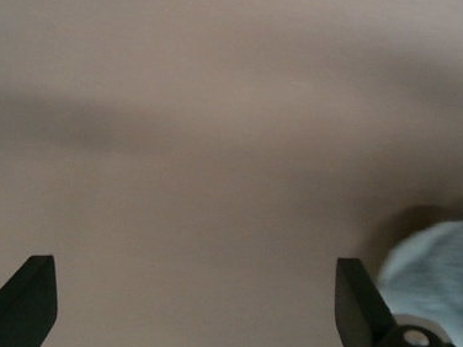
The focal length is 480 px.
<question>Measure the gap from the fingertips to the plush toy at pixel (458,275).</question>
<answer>The distance from the fingertips to the plush toy at pixel (458,275) is 19.8 cm.</answer>
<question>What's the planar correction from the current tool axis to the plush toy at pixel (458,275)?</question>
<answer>The in-plane displacement from the gripper axis to the plush toy at pixel (458,275) amounts to 15.1 cm right and 5.1 cm down.</answer>
